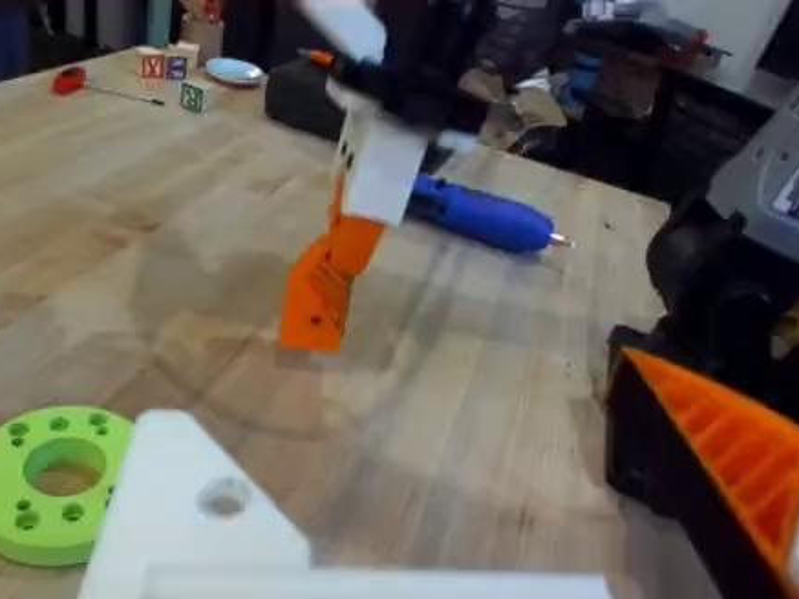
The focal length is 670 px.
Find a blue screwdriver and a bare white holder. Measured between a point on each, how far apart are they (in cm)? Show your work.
Blue screwdriver: at (485, 216), depth: about 65.4 cm
Bare white holder: at (198, 530), depth: about 10.0 cm
Difference in the image plane: about 24.2 cm
Depth difference = 65.4 - 10.0 = 55.4 cm
Distance = sqrt(difference in the image plane^2 + depth difference^2) = sqrt(24.2^2 + 55.4^2) = 60.5 cm
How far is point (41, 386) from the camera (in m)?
0.392
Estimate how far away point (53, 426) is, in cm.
34.9
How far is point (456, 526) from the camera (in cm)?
37.0
